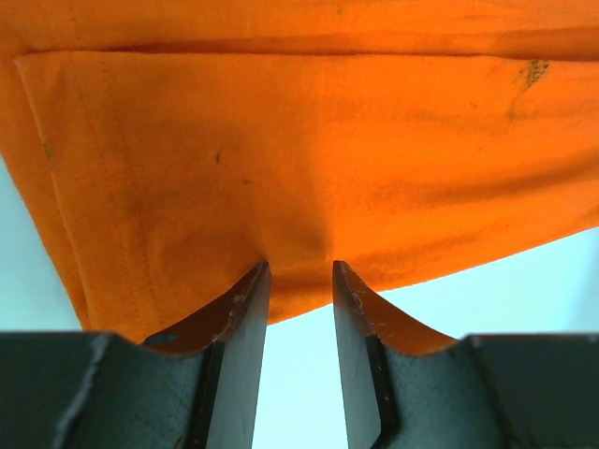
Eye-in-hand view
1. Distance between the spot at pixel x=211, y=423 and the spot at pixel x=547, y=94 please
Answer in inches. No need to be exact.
7
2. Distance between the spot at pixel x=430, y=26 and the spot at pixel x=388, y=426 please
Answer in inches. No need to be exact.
5
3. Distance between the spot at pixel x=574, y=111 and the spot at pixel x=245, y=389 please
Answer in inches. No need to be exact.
8
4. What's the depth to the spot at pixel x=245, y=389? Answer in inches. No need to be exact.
4
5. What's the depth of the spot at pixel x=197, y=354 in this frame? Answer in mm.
57
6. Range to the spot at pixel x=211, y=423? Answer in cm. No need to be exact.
7
